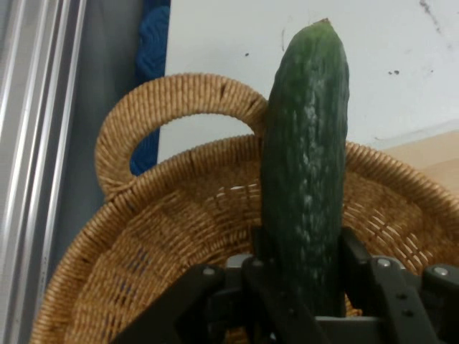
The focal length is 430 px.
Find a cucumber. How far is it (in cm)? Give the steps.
Pixel: (303, 158)
Endpoints: (261, 165), (344, 168)
Size in the image = √((344 - 261)² + (168 - 165)²) = 83 px
Actual size ≈ 3.2 cm
Depth = focal length × actual size / size in the image = 430 × 3.2 / 83 = 16.6 cm
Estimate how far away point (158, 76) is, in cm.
57.6
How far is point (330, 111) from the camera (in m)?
0.161
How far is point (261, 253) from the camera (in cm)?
14.8
